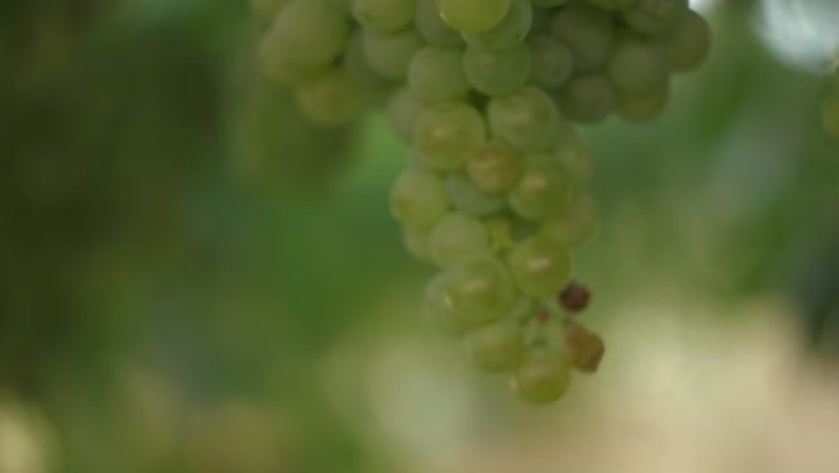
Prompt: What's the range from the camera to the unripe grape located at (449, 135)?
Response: 43.6 centimeters

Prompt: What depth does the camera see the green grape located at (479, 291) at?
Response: 42.9 centimeters

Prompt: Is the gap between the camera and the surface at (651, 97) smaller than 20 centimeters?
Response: No

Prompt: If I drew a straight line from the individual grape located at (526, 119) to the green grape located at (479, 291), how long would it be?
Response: 3.5 centimeters

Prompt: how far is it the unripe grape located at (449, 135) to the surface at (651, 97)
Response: 5.5 centimeters

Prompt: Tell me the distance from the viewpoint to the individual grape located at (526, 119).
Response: 43.1 centimeters

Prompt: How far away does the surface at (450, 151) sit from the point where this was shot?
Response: 43.7 centimeters

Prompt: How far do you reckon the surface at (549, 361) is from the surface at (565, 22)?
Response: 6.9 centimeters

